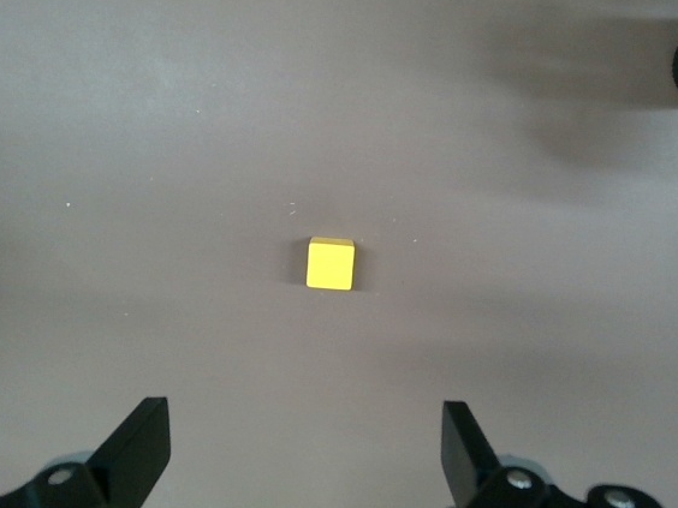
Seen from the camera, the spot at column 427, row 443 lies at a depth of 60.3 cm.
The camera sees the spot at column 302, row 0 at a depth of 50.2 cm.
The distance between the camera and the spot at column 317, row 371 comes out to 58.6 cm.
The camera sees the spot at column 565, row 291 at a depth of 56.2 cm.
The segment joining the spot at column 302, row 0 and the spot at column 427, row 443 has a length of 55.5 cm.
